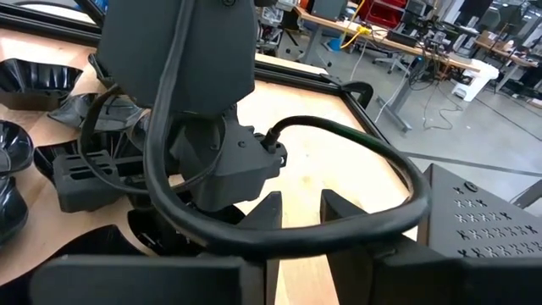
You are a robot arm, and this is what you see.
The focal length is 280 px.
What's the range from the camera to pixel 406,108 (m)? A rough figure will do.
3.40
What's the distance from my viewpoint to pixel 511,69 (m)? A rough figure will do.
4.88
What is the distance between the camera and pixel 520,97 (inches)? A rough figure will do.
204
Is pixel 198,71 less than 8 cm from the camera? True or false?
false
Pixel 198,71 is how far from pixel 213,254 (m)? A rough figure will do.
0.08
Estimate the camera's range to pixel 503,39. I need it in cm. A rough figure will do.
455
